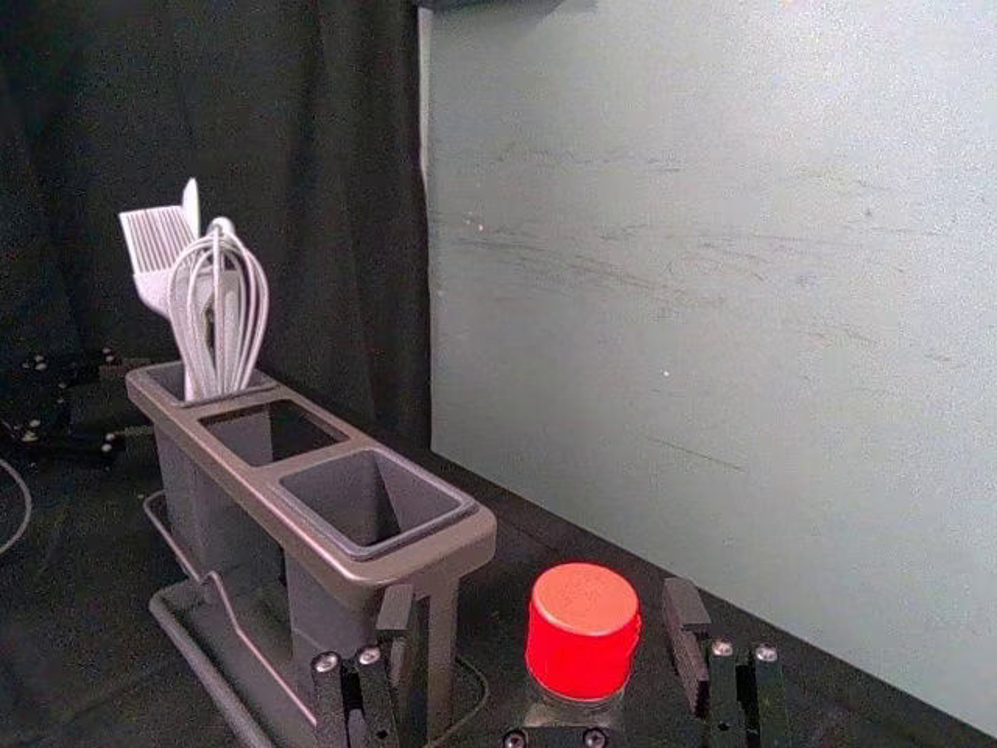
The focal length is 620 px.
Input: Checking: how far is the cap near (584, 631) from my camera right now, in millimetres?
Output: Maybe 153mm.
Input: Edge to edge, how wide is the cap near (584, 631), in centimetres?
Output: Probably around 3.0cm.
